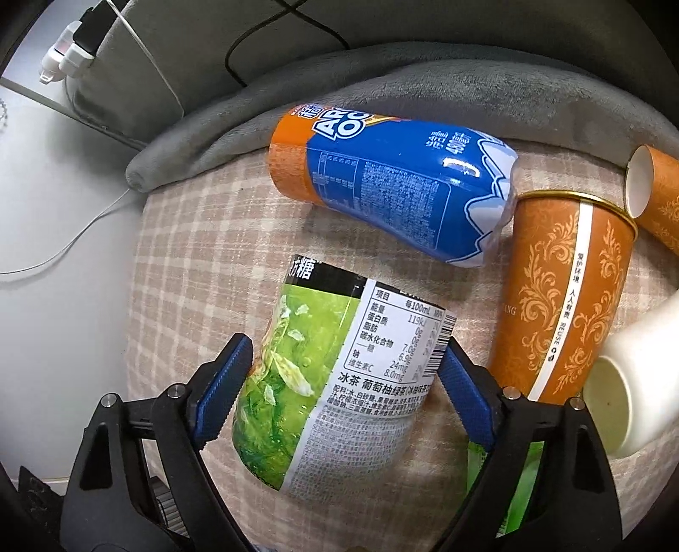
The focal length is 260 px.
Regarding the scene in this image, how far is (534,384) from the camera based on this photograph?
7.4cm

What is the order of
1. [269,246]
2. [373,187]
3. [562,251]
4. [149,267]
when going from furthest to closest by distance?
[149,267] > [269,246] > [373,187] > [562,251]

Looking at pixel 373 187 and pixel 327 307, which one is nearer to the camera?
pixel 327 307

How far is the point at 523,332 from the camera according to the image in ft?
0.273

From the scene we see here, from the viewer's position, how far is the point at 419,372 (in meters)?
0.085

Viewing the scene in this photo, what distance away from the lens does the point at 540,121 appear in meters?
0.106

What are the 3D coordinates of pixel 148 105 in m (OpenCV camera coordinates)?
(-0.220, -0.186, 0.192)

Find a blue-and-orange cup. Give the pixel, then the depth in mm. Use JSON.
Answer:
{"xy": [395, 187], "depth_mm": 102}

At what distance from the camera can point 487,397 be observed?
68 millimetres

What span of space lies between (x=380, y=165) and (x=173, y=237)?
25.2cm

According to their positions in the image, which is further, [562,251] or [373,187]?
[373,187]

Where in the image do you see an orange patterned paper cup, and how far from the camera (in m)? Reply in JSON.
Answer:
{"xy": [565, 297], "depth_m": 0.069}

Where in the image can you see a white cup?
(637, 382)

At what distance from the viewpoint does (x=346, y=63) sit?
139mm

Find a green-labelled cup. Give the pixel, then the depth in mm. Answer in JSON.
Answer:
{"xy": [340, 382], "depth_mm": 76}

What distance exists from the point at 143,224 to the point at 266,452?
0.364 meters

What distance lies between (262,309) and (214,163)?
0.160 meters

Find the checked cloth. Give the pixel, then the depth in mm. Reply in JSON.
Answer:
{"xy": [204, 238], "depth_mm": 224}

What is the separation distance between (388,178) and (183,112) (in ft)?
0.867

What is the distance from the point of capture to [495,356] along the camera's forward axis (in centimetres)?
9.8

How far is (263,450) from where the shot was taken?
7.6 centimetres

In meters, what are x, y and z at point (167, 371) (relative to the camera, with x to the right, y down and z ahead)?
(-0.187, 0.112, 0.221)
